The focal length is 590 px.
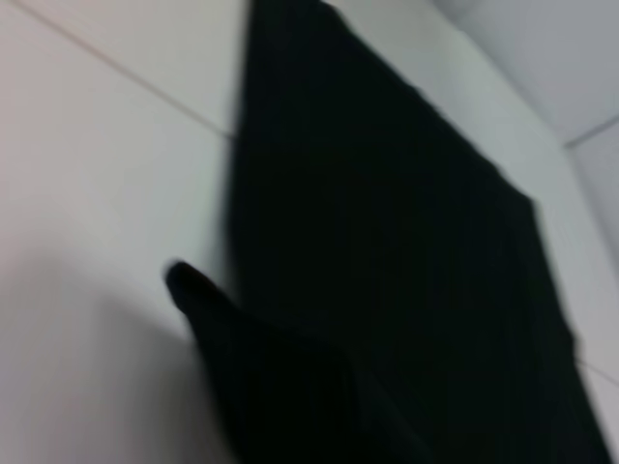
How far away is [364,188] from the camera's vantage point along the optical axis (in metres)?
0.47

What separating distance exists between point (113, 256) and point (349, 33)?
16.18 inches

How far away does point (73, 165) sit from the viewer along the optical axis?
27.2 cm

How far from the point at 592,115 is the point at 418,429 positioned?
36.70 inches

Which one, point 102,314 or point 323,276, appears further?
point 323,276

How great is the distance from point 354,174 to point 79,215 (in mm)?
249

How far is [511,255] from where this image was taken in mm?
643

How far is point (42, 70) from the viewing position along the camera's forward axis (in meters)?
0.28

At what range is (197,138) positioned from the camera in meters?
0.35

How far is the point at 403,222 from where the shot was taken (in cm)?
49.0

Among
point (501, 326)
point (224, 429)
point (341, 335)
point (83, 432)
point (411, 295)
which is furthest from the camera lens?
point (501, 326)

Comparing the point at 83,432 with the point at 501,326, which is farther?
the point at 501,326

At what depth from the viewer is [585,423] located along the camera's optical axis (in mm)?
583

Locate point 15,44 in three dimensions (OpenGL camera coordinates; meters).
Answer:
(-0.135, 0.090, -0.281)

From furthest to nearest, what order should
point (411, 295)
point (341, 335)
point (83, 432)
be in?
point (411, 295) > point (341, 335) > point (83, 432)

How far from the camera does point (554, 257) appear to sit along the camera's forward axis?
2.532ft

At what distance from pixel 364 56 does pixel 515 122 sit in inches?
17.96

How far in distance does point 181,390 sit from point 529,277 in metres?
0.50

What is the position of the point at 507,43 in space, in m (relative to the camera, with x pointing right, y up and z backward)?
(0.352, 0.331, -1.023)

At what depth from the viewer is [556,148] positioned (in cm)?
109.6

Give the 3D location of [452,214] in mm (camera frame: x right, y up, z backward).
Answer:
(146, 21, -577)

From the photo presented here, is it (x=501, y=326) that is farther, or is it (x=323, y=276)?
(x=501, y=326)

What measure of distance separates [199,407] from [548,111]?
3.384 ft
